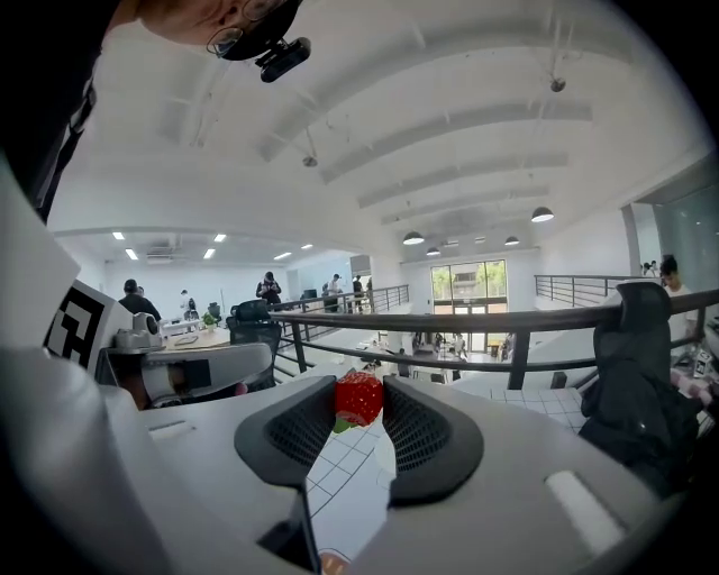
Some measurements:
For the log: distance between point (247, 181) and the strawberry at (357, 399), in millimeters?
3440 millimeters
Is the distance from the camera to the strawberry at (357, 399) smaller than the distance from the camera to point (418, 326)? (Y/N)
Y
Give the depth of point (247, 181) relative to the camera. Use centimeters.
224.0 centimeters
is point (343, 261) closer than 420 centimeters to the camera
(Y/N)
N
